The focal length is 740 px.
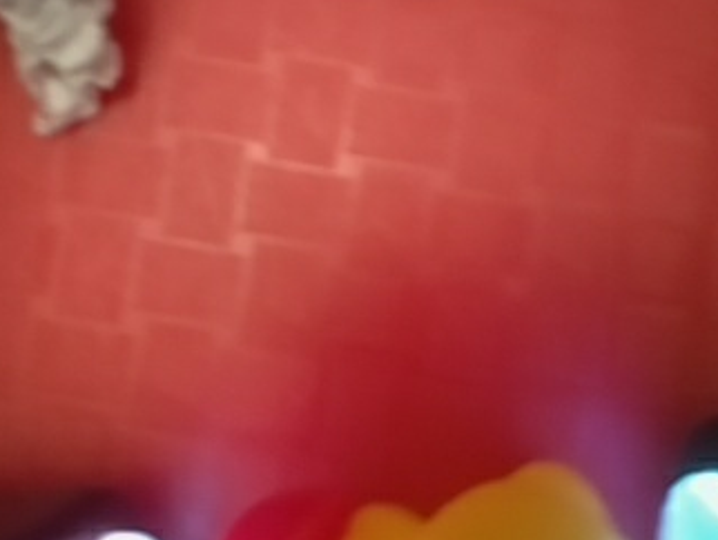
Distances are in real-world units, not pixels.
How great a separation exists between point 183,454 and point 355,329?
0.018m

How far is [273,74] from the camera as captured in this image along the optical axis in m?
0.066

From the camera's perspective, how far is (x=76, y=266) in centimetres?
6.6

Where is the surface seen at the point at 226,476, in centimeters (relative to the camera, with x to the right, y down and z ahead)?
(-1.2, 1.8, 6.5)

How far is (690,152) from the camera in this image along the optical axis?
0.213 ft

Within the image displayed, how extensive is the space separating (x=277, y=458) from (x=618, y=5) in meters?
0.051

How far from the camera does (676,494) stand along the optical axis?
6.2cm

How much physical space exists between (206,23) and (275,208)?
1.8 cm

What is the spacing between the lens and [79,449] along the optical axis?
0.065 metres

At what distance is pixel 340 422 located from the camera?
6.5 cm

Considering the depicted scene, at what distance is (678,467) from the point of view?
2.51 inches

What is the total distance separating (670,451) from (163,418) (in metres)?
0.045

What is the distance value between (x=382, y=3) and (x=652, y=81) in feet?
0.085

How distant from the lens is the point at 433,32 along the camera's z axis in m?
0.066

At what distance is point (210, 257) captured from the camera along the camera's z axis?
6.6 cm

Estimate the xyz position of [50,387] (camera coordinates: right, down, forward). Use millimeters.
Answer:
(-27, 10, 66)

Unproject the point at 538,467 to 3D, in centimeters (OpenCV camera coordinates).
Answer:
(1.6, 1.8, 6.5)
